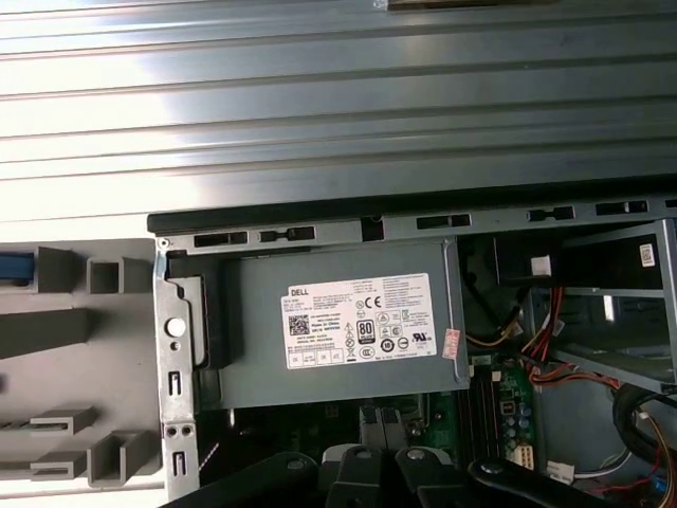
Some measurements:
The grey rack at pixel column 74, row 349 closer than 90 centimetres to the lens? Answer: yes
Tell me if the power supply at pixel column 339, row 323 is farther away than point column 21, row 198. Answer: no
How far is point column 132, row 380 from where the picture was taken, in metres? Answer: Its depth is about 0.365 metres.
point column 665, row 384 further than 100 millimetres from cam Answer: yes
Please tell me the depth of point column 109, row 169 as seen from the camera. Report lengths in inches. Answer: Around 15.0 inches.
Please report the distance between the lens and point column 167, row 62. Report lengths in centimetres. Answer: Depth: 38.5 centimetres.
